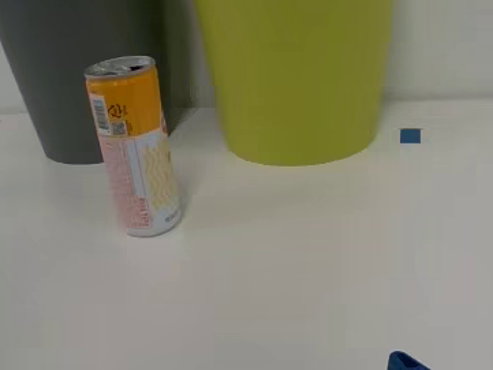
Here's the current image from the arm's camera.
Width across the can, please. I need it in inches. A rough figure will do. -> 2 in
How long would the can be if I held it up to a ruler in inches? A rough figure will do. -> 6 in
